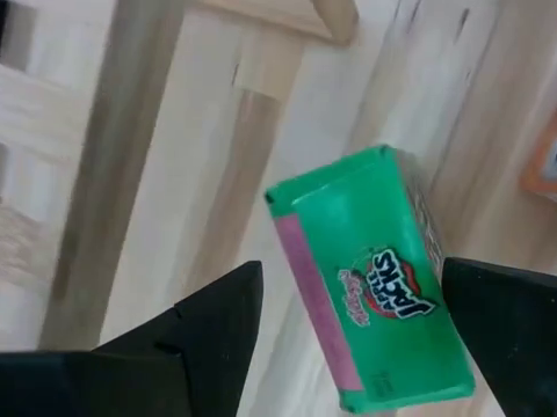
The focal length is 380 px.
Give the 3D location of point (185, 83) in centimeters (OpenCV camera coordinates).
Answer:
(-6.1, -8.2, 25.4)

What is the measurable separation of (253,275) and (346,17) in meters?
0.165

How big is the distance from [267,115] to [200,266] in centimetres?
11.1

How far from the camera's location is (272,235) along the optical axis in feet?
0.797

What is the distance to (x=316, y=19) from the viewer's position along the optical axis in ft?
0.729

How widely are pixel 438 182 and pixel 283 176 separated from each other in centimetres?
9.3

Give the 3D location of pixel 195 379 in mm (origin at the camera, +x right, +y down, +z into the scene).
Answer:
(-14, 29, 65)

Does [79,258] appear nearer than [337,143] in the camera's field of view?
Yes

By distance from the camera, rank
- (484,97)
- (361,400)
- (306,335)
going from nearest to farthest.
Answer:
(361,400)
(484,97)
(306,335)

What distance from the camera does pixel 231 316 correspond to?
0.266ft

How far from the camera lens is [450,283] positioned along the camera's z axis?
0.096 m

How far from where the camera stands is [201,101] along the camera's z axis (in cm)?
25.1

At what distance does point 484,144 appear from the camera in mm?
197

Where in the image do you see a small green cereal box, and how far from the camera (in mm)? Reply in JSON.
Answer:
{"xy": [366, 277], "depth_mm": 102}

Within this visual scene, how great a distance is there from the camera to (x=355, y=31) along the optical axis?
8.49 inches

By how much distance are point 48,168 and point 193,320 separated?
0.134ft

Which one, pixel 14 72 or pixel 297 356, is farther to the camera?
pixel 297 356

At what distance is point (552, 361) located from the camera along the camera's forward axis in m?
0.059
